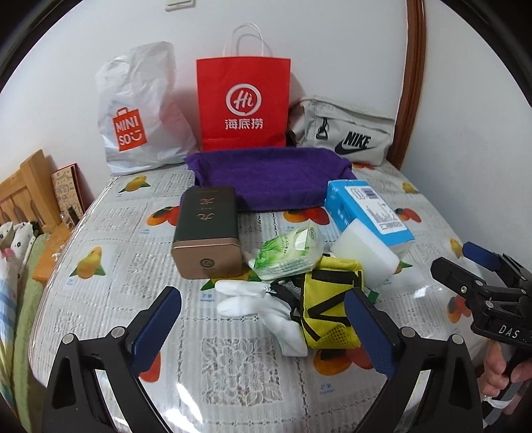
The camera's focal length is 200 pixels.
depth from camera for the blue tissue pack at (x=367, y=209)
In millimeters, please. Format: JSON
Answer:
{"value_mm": 282}
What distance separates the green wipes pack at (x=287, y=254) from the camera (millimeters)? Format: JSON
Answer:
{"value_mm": 209}
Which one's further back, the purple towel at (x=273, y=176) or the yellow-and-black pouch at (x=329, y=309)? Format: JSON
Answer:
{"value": "purple towel"}
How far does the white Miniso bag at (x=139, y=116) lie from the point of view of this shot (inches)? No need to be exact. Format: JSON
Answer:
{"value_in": 13}
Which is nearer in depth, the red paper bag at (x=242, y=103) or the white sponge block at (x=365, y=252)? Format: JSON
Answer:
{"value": "white sponge block"}
